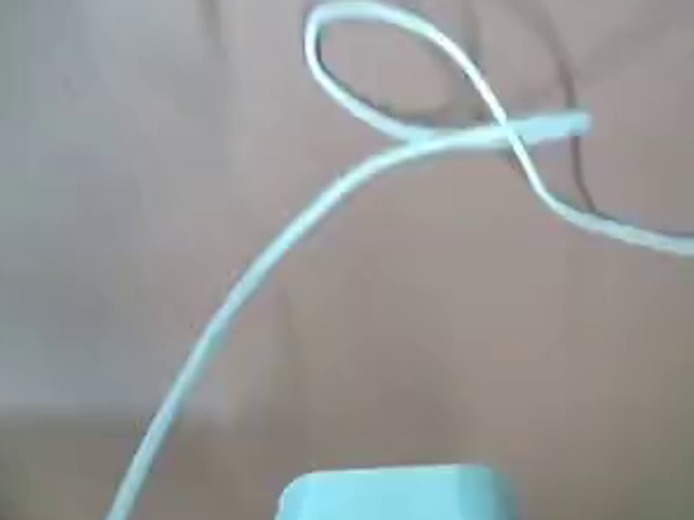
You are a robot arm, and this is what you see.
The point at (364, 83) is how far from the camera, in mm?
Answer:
358 mm
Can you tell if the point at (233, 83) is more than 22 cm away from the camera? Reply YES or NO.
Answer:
YES
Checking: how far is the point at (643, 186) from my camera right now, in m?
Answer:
0.373 m
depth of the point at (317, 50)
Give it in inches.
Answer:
13.8 in
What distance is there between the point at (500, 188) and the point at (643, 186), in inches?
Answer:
2.4 in
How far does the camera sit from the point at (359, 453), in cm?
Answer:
54.0 cm
